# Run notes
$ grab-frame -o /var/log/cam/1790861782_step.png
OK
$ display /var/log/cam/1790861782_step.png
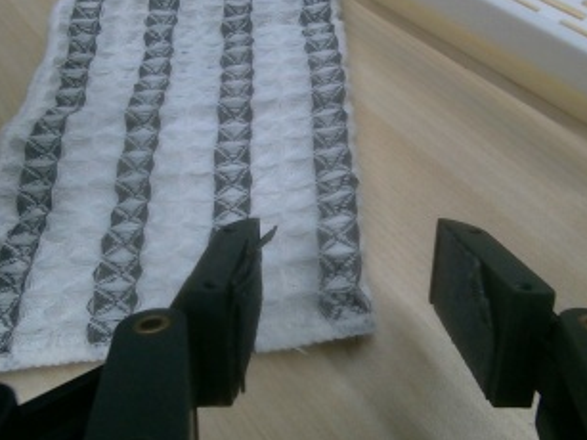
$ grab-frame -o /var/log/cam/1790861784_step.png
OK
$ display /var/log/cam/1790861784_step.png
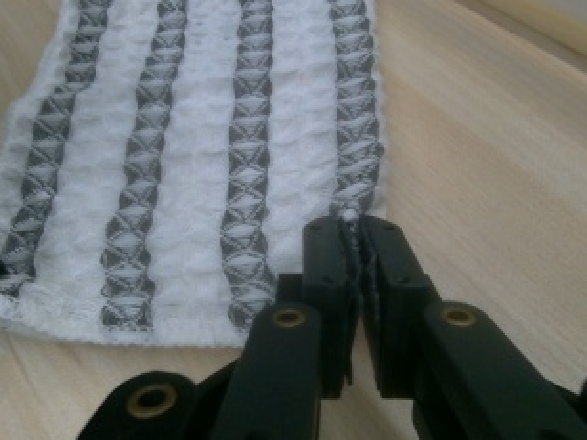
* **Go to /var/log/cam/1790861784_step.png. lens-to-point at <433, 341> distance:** 6.3 centimetres.
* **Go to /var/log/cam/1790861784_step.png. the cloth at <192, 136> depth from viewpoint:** 14.3 centimetres.
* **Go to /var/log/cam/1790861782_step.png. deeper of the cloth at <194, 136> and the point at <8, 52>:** The point at <8, 52>.
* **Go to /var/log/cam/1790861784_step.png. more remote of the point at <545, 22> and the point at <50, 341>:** The point at <545, 22>.
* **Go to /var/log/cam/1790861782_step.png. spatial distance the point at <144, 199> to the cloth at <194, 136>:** 3.1 centimetres.
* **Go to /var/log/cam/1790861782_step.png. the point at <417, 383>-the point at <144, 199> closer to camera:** The point at <417, 383>.
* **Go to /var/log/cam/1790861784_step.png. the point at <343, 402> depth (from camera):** 10.6 centimetres.
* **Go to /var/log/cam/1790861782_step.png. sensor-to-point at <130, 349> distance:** 6.1 centimetres.
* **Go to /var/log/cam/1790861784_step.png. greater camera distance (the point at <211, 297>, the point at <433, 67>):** The point at <433, 67>.
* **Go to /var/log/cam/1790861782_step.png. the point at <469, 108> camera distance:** 16.4 centimetres.
